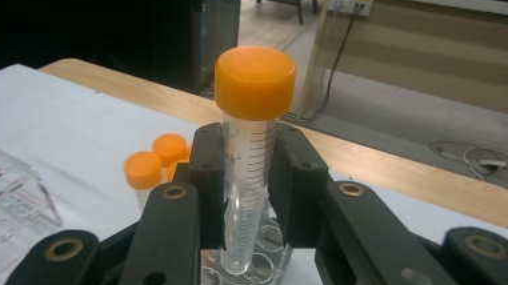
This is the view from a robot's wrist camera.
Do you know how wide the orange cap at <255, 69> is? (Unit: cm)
1.8 cm
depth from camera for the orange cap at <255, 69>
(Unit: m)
0.066 m
